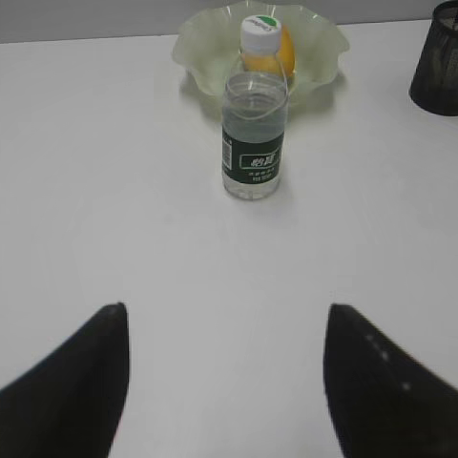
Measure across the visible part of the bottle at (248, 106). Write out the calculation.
Actual size ≈ 5.5 cm
Edge pixels: (222, 105), (286, 109)
Apparent size = sqrt((286 - 222)^2 + (109 - 105)^2) = 64 px
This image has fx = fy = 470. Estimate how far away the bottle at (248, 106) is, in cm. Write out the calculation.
Distance = focal length * actual size / apparent size = 470 * 5.5 / 64 = 40.4 cm
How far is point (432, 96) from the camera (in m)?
0.543
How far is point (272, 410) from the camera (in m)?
0.337
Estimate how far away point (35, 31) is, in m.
0.672
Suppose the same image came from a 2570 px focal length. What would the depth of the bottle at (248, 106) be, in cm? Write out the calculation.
Distance = focal length * actual size / apparent size = 2570 * 5.5 / 64 = 220.9 cm
